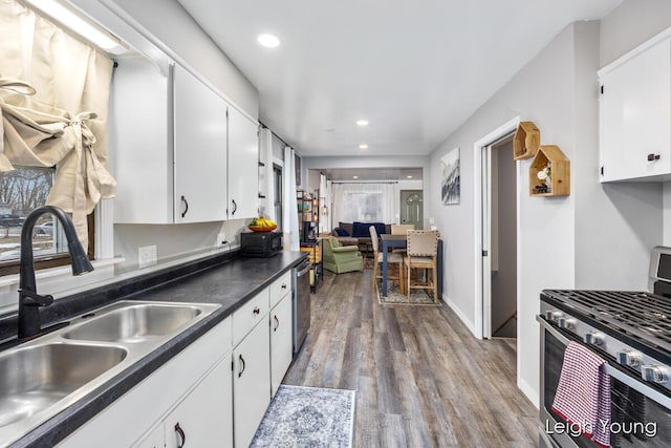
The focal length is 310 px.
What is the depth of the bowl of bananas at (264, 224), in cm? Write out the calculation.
Edges: (247, 226), (277, 226)
Actual size ≈ 28.4 cm
Size in the image = 277 − 247 = 30 px
Distance from the camera = focal length × actual size ÷ size in the image = 310 × 28.4 ÷ 30 = 293.5 cm
